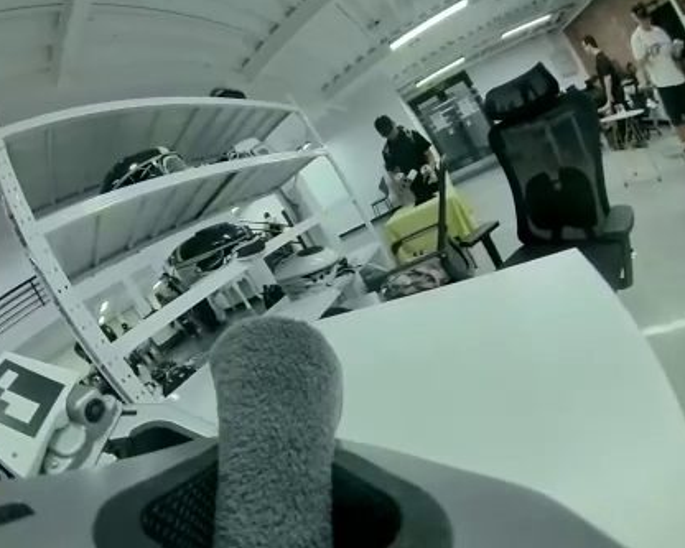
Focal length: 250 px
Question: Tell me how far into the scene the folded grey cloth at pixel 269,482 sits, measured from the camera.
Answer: approx. 50 millimetres

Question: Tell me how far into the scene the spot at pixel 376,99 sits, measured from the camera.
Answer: approx. 5074 millimetres

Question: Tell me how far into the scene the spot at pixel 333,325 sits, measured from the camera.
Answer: approx. 628 millimetres

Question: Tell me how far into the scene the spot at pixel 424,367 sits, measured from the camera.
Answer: approx. 344 millimetres

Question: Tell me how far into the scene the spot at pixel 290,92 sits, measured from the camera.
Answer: approx. 3443 millimetres

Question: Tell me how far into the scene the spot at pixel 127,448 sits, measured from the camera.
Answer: approx. 105 millimetres

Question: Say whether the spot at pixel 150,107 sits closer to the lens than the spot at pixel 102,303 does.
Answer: yes

